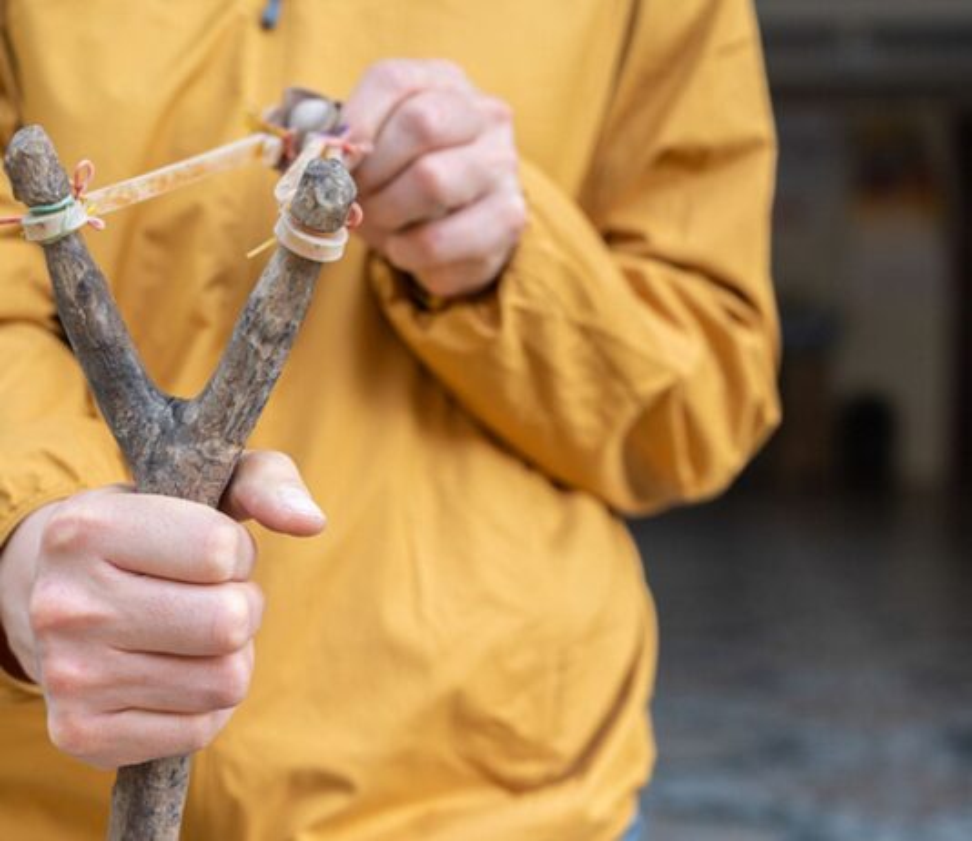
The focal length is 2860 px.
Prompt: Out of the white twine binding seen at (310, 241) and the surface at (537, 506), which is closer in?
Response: white twine binding seen at (310, 241)

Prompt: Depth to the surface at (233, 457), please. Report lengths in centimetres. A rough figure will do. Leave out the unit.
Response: 99

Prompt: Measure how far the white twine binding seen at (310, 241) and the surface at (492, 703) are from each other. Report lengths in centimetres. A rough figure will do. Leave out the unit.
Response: 38

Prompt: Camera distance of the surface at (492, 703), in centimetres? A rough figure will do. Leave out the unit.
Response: 127

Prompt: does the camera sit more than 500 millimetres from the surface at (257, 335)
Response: Yes

